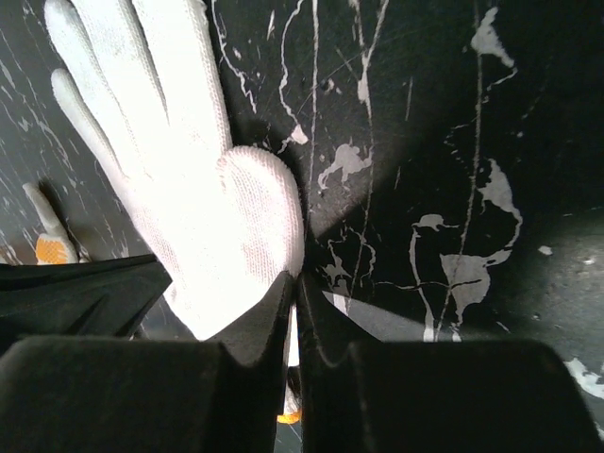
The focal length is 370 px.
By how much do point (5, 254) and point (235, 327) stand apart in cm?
62.8

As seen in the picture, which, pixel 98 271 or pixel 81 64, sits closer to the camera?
pixel 81 64

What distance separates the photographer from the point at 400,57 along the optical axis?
3.42 inches

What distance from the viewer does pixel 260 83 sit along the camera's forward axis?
0.376ft

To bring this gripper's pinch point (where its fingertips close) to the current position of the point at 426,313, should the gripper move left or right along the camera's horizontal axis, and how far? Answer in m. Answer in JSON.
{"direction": "right", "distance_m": 0.043}

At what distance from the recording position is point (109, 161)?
180mm

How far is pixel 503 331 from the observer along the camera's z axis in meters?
0.109

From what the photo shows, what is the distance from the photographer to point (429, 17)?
79 millimetres

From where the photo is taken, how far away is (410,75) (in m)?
0.088

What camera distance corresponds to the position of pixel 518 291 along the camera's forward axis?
0.325ft

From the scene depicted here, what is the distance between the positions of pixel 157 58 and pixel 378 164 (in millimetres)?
84

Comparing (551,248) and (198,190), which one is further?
(198,190)

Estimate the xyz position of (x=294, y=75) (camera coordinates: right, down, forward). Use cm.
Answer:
(-0.2, -4.4, 10.6)

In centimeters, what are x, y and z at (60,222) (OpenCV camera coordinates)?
(-20.2, -0.7, 30.6)

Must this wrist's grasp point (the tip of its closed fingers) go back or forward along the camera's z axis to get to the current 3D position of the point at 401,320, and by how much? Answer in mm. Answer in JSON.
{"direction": "back", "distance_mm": 18}

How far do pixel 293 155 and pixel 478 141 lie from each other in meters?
0.056

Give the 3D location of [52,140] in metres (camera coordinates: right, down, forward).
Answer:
(-0.158, -0.057, 0.231)

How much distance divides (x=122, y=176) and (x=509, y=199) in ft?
0.547

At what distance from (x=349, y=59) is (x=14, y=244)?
0.536 meters

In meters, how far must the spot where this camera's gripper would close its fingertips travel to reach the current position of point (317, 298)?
0.041

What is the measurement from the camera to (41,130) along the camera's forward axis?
234 mm

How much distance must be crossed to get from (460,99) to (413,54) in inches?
0.59

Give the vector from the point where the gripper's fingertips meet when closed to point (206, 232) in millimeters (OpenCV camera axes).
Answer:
(-38, -19, 8)

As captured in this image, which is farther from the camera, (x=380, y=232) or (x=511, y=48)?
(x=380, y=232)

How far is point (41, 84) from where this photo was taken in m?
0.201

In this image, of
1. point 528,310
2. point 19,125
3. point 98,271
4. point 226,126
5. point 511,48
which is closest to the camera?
point 511,48

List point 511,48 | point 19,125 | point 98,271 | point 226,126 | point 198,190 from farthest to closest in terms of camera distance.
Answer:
1. point 19,125
2. point 98,271
3. point 198,190
4. point 226,126
5. point 511,48
